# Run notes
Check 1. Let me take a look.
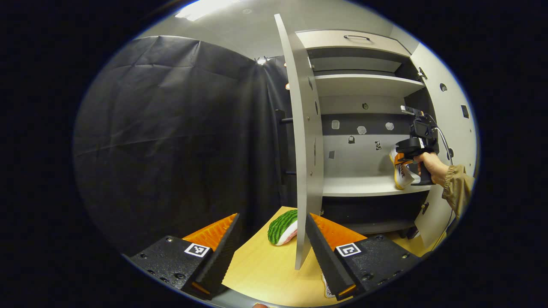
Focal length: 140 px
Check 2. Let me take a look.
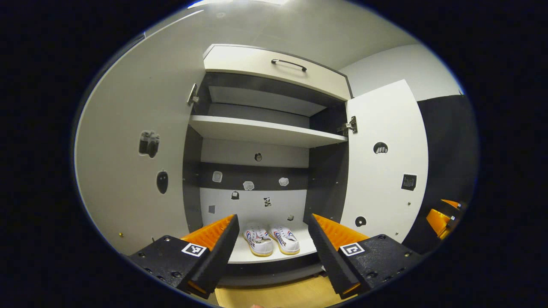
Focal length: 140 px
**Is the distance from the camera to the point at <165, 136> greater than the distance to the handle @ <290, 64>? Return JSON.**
{"estimate": false}

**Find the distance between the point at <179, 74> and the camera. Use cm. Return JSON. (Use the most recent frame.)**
{"estimate_cm": 15.5}

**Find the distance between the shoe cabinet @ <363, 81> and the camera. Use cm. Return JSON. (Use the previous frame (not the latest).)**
{"estimate_cm": 32.1}

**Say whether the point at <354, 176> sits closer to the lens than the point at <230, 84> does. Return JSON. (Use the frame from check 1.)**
{"estimate": true}

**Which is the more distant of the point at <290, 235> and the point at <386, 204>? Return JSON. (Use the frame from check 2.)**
{"estimate": "point at <290, 235>"}

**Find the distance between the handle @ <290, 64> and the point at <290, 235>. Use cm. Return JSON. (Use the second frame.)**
{"estimate_cm": 67.9}

